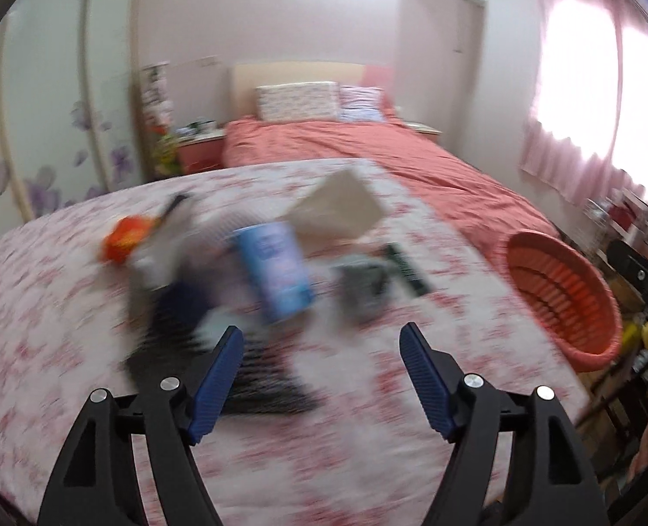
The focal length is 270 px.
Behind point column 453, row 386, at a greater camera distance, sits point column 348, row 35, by 173.9 cm.
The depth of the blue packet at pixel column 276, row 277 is 21.2 cm.
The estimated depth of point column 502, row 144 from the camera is 222.5 cm.
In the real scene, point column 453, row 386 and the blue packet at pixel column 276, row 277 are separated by 16.3 cm, point to point.
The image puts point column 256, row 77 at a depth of 183.6 cm.
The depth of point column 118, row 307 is 22.4 cm.
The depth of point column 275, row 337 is 22.0 cm.
